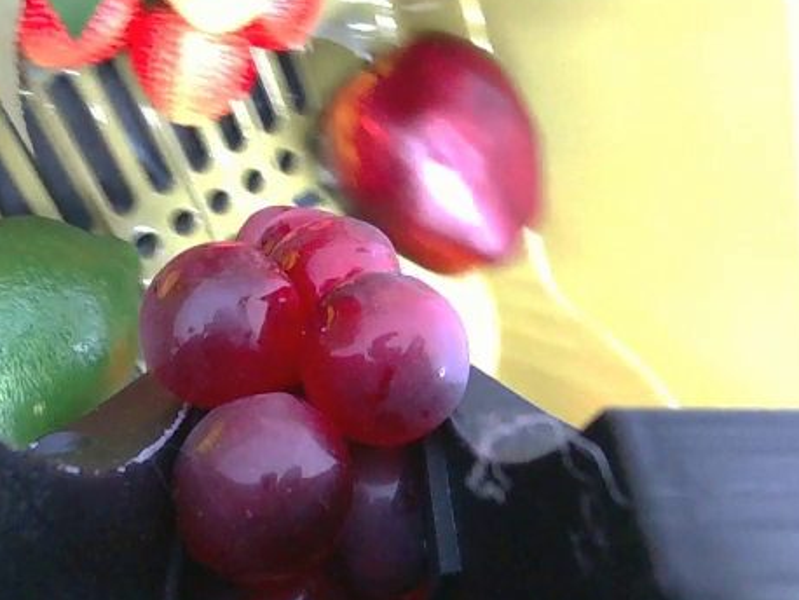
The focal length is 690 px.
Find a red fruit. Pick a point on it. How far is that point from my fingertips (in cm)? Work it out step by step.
Where the fingertips would meet: pixel (319, 314), depth ~ 14.9 cm
Red fruit: pixel (428, 143), depth ~ 21.3 cm
Forward = object depth - fingertip depth = 21.3 - 14.9 = 6.4 cm
Right of the fingertips ~ 3.2 cm
Down from the fingertips ~ -4.5 cm
Straight-line distance = sqrt(forward**2 + right**2 + down**2) = sqrt(6.4**2 + 3.2**2 + (-4.5)**2) = 8.5 cm
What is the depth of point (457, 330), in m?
0.08
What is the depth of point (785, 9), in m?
0.17
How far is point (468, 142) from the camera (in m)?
0.22
